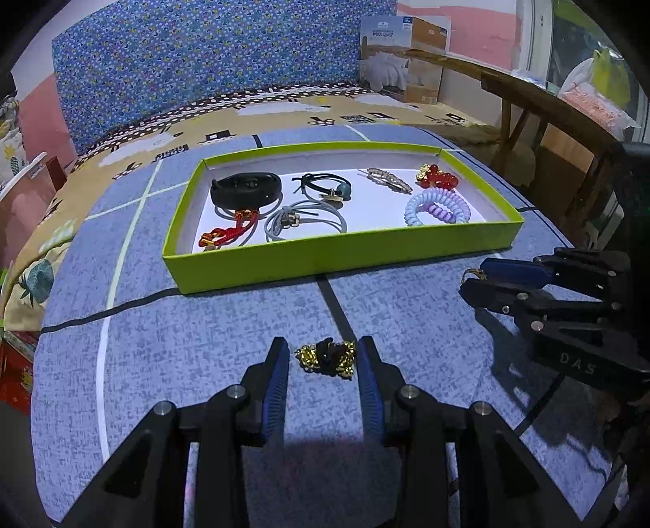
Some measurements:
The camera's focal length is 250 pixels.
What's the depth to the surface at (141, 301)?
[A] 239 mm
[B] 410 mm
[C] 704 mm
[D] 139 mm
D
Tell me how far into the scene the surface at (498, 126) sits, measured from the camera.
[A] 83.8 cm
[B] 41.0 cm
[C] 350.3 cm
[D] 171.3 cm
A
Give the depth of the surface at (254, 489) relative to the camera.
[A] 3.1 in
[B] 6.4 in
A
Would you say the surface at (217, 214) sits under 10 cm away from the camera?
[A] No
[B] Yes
A
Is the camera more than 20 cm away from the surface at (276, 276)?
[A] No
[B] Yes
A
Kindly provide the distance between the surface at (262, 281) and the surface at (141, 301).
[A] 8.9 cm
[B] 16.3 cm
A
